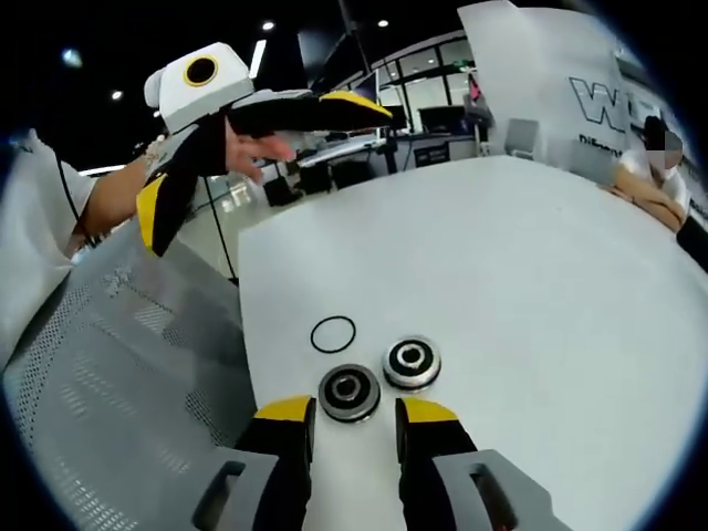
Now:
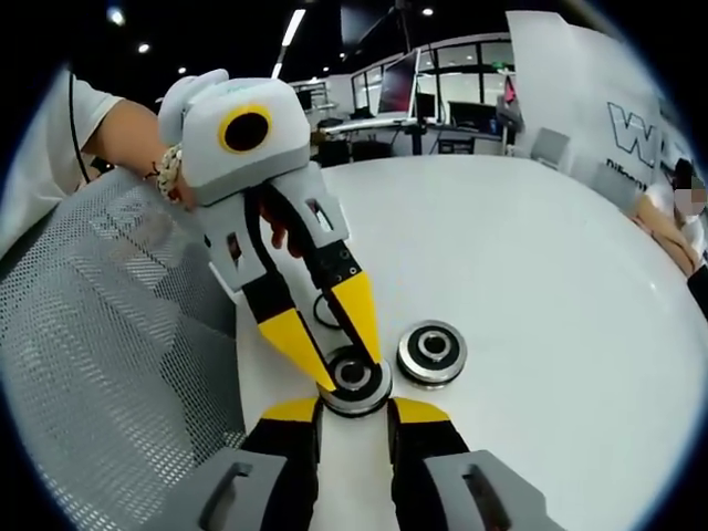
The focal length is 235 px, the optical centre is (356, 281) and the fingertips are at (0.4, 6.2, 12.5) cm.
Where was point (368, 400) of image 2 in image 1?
[361, 407]
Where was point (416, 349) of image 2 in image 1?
[396, 360]
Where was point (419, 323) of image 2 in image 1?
[398, 338]
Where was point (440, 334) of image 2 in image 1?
[416, 346]
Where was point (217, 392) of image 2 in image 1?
[237, 418]
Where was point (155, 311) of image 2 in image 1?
[172, 356]
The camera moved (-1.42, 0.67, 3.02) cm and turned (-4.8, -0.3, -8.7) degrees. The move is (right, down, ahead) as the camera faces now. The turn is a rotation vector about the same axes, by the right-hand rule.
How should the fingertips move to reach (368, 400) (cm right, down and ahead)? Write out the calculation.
Match in image 1: (361, 407)
Lens distortion: too large to triangulate
Depth ≈ 11.0 cm
Right of the camera ≈ 0.6 cm
Down from the camera ≈ 6.1 cm
From the fingertips = (right, down, depth) − fingertips = (0.6, 6.1, 11.0) − (0.4, 6.2, 12.5) = (0.2, -0.1, -1.5) cm
Is that point where the fingertips would close? yes
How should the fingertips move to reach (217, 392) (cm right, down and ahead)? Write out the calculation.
Match in image 1: (237, 418)
Lens distortion: too large to triangulate
Depth ≈ 13.5 cm
Right of the camera ≈ -10.1 cm
Down from the camera ≈ 8.0 cm
From the fingertips = (right, down, depth) − fingertips = (-10.1, 8.0, 13.5) − (0.4, 6.2, 12.5) = (-10.5, 1.8, 1.0) cm
Is that point where the fingertips would close? no
